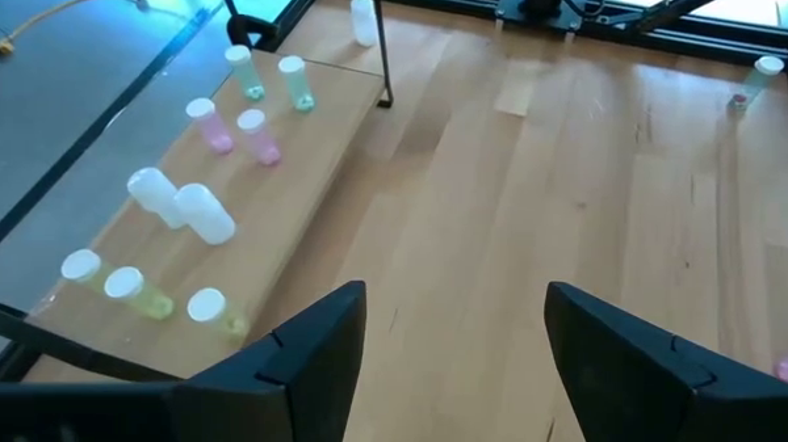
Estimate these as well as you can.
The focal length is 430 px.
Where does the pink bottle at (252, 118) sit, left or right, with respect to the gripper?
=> left
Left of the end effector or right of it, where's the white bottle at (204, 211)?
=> left
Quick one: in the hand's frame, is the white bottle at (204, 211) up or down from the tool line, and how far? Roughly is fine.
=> down by 6 centimetres
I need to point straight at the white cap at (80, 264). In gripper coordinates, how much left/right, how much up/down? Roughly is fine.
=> left by 29 centimetres, down by 9 centimetres
